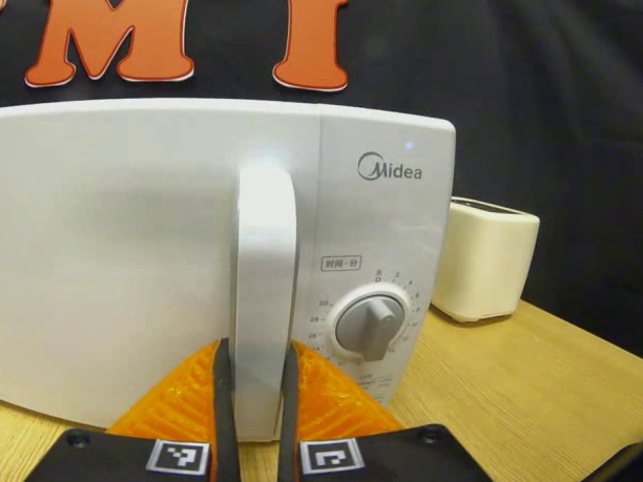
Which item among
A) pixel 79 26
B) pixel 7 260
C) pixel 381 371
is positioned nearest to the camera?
pixel 7 260

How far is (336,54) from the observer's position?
0.576 metres

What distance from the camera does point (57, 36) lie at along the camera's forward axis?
390mm

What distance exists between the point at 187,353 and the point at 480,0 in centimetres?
92.8

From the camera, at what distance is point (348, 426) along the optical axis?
0.302 feet

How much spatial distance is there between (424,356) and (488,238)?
0.569 ft

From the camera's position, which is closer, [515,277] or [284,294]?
[284,294]

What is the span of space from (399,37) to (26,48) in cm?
81.3

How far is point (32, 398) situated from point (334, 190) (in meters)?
0.236

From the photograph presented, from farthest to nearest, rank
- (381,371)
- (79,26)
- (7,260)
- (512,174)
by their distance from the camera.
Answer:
(512,174)
(79,26)
(381,371)
(7,260)

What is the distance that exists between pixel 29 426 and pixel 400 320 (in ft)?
0.917

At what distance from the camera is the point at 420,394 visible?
284 millimetres

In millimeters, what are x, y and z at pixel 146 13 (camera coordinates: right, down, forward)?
(-313, -502, 441)

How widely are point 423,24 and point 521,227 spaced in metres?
0.569

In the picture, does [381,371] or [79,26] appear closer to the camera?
[381,371]

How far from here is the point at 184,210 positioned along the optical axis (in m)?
0.123

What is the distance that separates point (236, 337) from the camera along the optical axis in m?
0.117

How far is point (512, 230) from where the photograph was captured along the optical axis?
38.5cm

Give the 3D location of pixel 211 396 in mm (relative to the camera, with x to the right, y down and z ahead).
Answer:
(-34, 62, 100)

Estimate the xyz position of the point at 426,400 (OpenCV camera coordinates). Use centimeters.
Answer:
(10.6, 16.9, 27.4)

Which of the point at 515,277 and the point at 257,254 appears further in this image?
the point at 515,277

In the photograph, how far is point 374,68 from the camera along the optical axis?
608mm

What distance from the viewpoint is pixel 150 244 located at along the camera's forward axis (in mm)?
123
